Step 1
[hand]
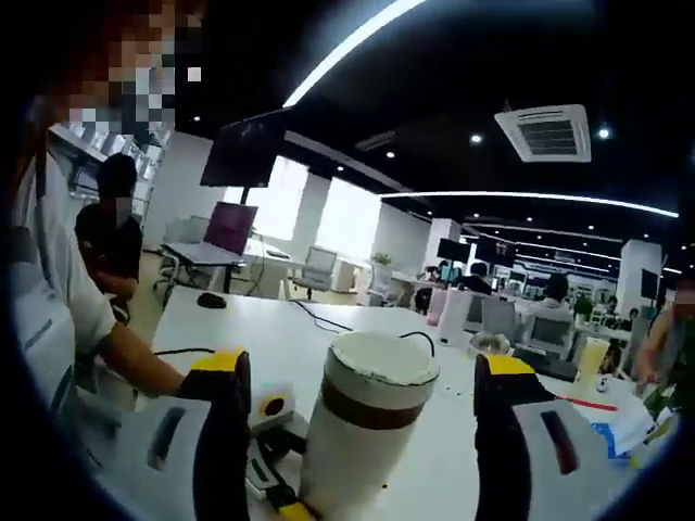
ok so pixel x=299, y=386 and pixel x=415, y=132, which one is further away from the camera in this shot Pixel x=415, y=132.
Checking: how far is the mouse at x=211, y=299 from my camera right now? 60.5 centimetres.
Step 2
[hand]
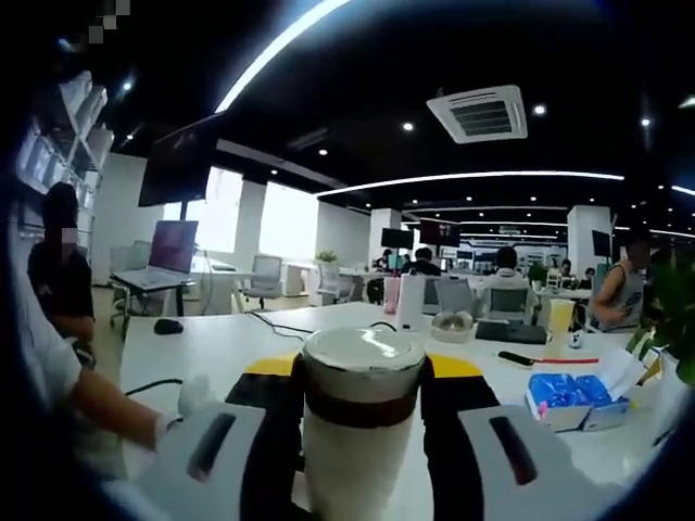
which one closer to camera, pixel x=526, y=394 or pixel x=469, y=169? Pixel x=526, y=394.
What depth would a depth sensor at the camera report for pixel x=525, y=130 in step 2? 179.6 centimetres.
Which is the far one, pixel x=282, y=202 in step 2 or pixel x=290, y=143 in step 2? Pixel x=282, y=202 in step 2.
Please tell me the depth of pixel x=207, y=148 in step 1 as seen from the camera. 341.1 centimetres.
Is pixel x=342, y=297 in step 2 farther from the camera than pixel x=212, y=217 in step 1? Yes.
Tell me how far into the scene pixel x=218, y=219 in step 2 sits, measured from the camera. 401.1 centimetres.
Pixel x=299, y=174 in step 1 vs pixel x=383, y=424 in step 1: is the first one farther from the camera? Yes.
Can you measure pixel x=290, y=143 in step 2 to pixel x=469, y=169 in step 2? 339.5 centimetres.
